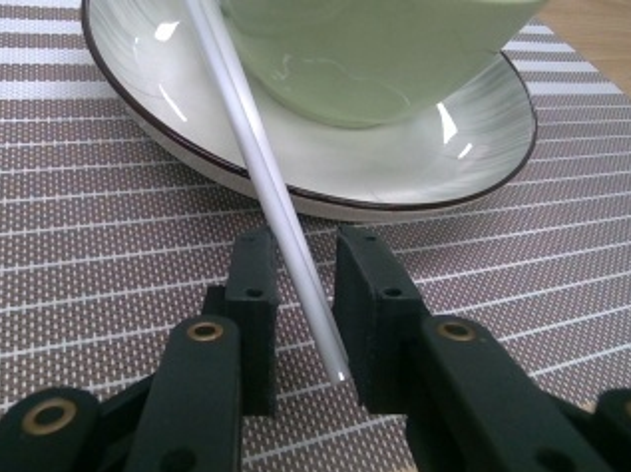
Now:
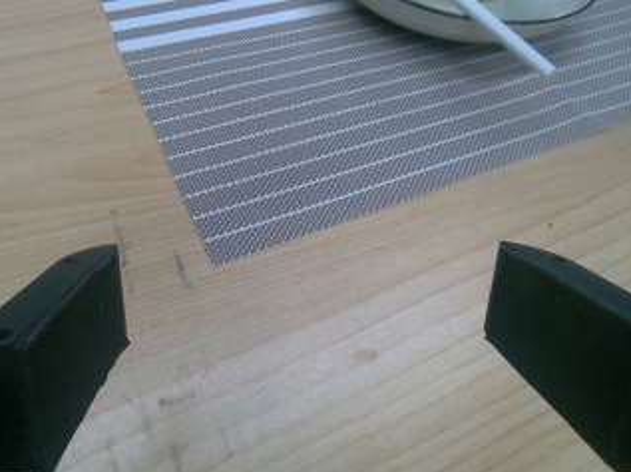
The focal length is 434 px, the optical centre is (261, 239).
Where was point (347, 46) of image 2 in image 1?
[87, 166]
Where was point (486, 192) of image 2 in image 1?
out of view
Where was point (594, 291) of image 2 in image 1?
on the gripper
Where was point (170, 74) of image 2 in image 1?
out of view
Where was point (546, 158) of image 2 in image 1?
out of view
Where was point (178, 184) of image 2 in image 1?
out of view
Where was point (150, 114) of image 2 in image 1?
out of view
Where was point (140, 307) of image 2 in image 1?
out of view
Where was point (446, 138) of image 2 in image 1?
hidden
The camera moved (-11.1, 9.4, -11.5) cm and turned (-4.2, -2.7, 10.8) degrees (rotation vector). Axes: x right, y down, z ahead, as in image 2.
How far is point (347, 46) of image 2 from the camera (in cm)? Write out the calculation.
Match in image 1: (87, 166)
Lens distortion: small
With the camera's turn undone = (87, 166) rotated by (4.2, 2.7, -10.8) degrees = (95, 167)
Disparity in x = 95 - 347 = -252 px
Pixels from centre = 95 - 261 = -166 px
Depth = (focal length * move right - pixels from centre * move ahead) / disparity = (434 * (-11.1) - (-166) * (-11.5)) / (-252) = (-4817.4 - 1909) / (-252) = -6726.4 / (-252) = 26.7 cm
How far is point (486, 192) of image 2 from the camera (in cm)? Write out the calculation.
Match in image 1: out of view, so can't triangulate
Depth by eye: about 20.9 cm
